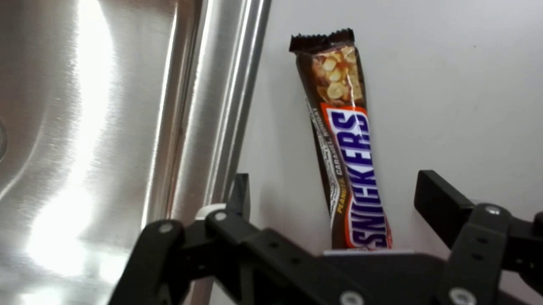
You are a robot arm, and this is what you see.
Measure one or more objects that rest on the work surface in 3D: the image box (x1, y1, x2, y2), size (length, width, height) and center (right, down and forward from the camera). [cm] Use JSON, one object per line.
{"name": "brown Snickers bar", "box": [289, 29, 392, 250], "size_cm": [11.2, 3.0, 3.3], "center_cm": [3.6, -0.5, 16.3]}

